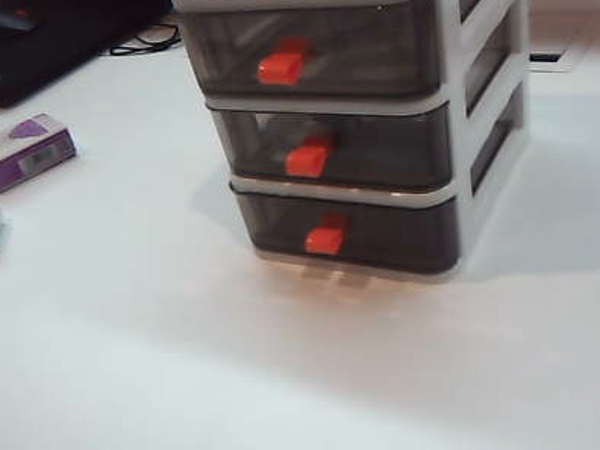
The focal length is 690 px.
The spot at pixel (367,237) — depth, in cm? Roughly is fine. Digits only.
36
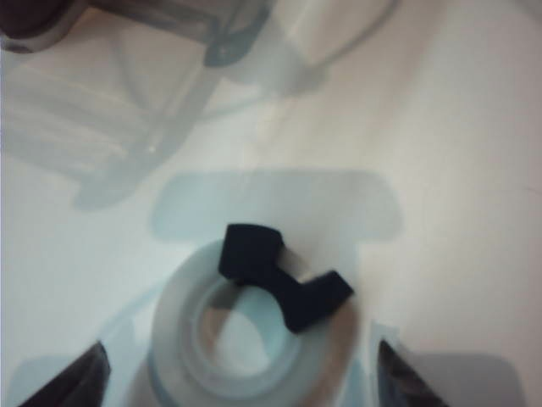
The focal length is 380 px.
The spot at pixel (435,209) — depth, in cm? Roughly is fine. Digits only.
13
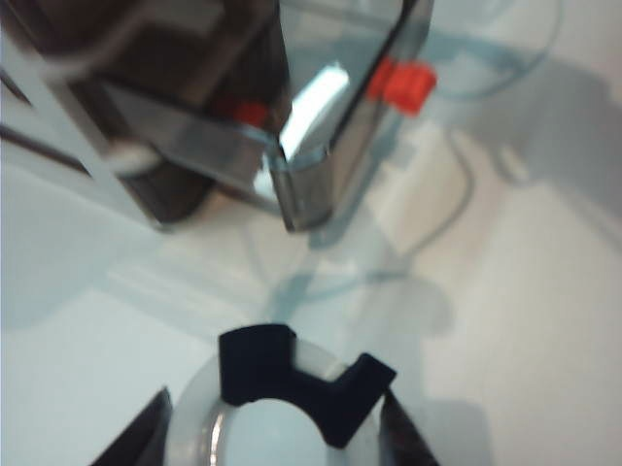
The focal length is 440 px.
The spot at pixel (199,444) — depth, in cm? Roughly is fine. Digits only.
9
